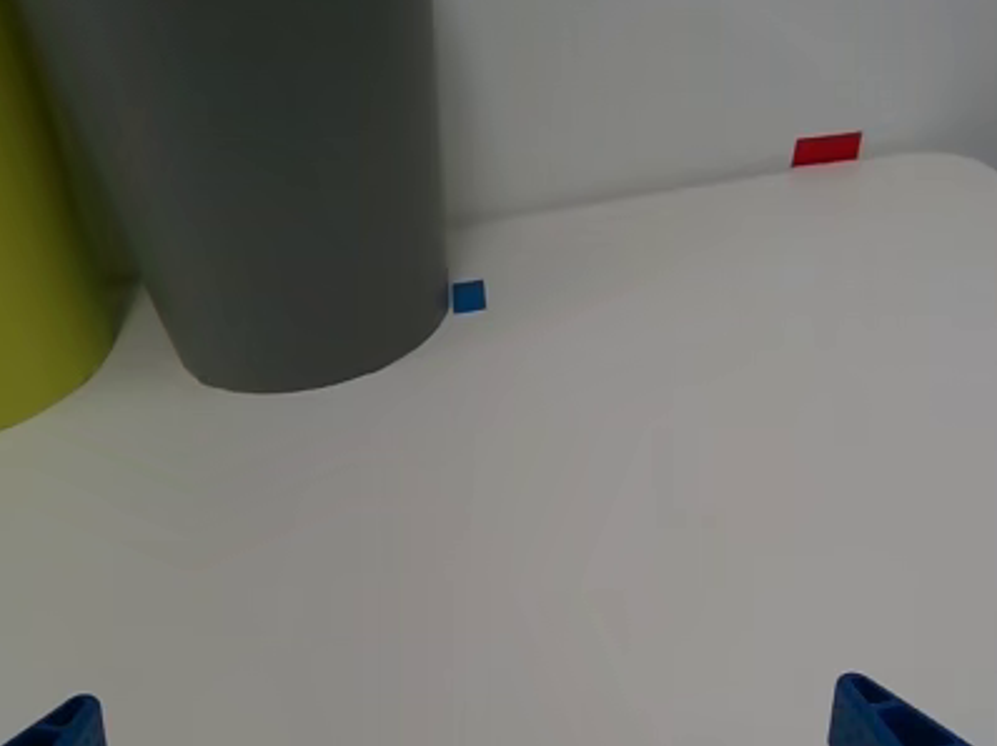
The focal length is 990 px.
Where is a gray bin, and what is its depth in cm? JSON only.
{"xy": [259, 96], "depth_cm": 40.8}
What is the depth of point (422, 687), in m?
0.328
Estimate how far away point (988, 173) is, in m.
0.602
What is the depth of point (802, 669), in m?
0.311
